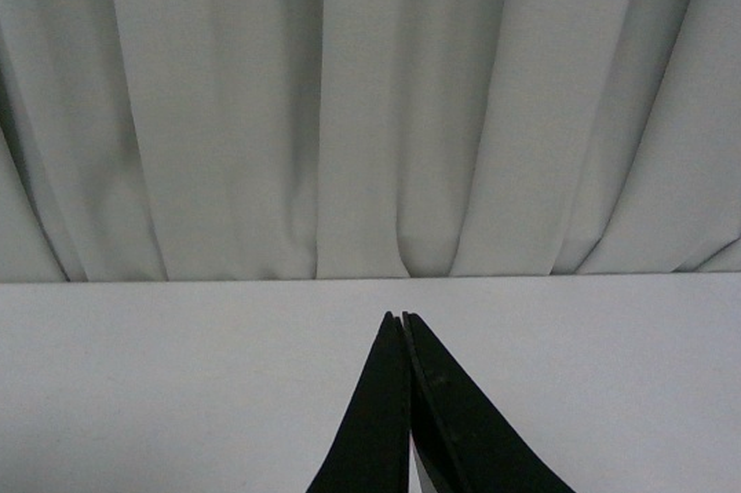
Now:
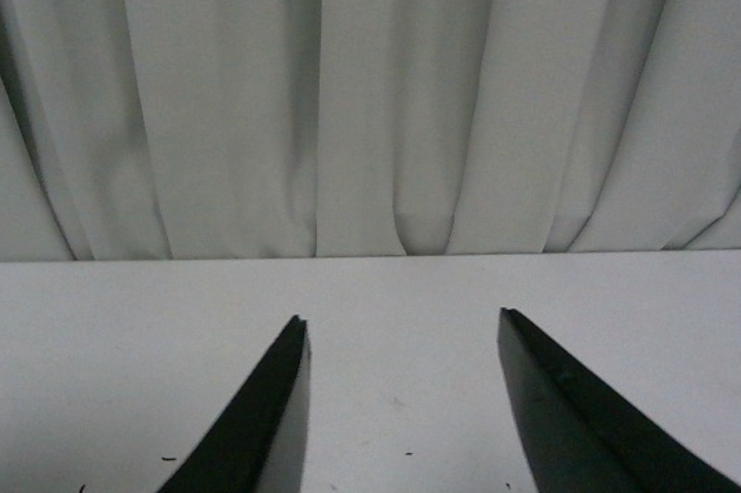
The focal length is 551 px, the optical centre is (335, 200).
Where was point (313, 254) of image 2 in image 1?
[313, 276]
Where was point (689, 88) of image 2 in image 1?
[707, 110]
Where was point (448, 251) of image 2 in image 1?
[452, 273]
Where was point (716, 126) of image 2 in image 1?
[735, 148]
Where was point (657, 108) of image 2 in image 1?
[673, 129]
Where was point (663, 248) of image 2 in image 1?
[674, 270]
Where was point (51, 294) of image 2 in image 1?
[41, 316]
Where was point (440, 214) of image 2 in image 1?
[445, 235]
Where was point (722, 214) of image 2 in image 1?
[737, 237]
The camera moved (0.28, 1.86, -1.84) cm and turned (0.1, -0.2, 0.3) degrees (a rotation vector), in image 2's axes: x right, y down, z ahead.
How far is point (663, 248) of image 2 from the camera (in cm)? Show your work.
In image 1: (674, 270)
Lens distortion: small
Corrected for the turn = (674, 270) rotated by (-0.1, 0.2, -0.3) degrees = (677, 269)
Disparity in y = 269 − 248 = 21 px
Pixels from centre = 269 − 200 = 69 px
Depth = (focal length × move down − pixels from centre × move ahead) / disparity = (551 × 1.86 − 69 × (-1.84)) / 21 = (1024.86 − (-126.96)) / 21 = 1151.82 / 21 = 54.8 cm
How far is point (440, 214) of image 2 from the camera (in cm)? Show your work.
In image 1: (445, 235)
Lens distortion: small
Corrected for the turn = (445, 235) rotated by (-0.1, 0.2, -0.3) degrees = (447, 235)
Disparity in y = 235 − 214 = 21 px
Pixels from centre = 235 − 200 = 35 px
Depth = (focal length × move down − pixels from centre × move ahead) / disparity = (551 × 1.86 − 35 × (-1.84)) / 21 = (1024.86 − (-64.4)) / 21 = 1089.26 / 21 = 51.9 cm
